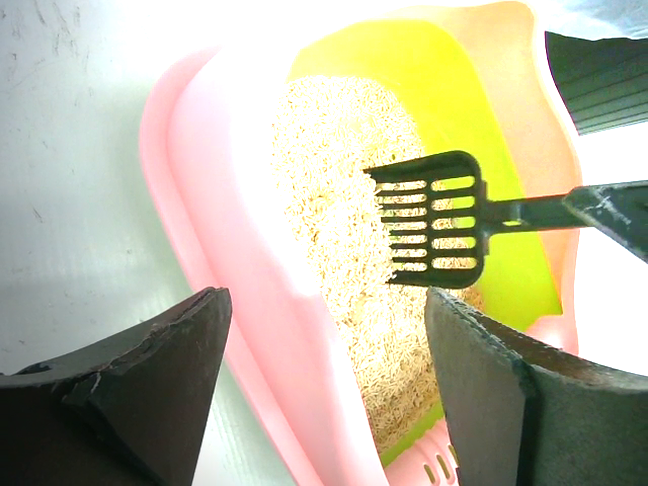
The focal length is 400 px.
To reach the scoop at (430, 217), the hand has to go right.
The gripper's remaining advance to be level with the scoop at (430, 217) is 0.136 m.
